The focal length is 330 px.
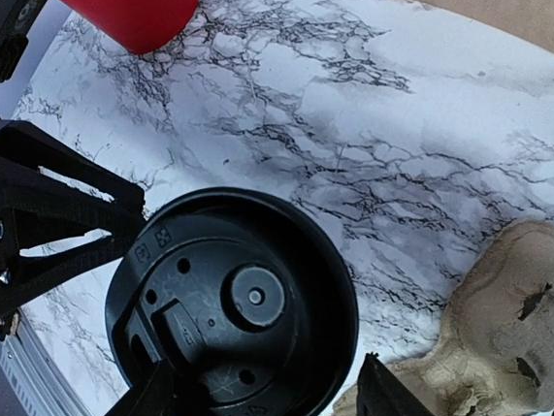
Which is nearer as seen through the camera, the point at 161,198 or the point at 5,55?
the point at 5,55

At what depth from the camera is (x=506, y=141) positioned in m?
0.18

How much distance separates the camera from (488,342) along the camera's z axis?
0.13 metres

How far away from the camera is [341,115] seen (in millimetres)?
224

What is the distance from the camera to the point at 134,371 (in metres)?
0.11

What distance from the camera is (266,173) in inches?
9.26

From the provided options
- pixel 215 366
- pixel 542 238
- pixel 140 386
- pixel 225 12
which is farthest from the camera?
pixel 225 12

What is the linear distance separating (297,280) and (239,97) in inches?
7.72

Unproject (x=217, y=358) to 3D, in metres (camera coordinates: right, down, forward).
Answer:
(-0.020, 0.051, 0.105)

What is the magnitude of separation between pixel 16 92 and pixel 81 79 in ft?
0.71

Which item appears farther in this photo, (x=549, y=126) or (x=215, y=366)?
(x=549, y=126)

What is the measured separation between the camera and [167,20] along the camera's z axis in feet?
0.93

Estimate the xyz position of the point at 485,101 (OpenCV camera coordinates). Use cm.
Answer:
(14.2, -7.2, 19.0)

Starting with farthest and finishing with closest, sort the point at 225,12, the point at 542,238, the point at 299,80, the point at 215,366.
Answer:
1. the point at 225,12
2. the point at 299,80
3. the point at 542,238
4. the point at 215,366

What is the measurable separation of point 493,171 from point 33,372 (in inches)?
19.48

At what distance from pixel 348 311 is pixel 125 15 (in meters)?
0.31

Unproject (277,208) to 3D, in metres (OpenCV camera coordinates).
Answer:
(0.000, 0.000, 0.105)

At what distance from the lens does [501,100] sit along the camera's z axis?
0.19m

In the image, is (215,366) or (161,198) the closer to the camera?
(215,366)

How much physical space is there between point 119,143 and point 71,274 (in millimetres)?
211

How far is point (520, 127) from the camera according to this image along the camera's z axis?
179mm

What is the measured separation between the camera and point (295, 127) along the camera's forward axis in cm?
23.4

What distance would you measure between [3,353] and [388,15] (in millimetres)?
596
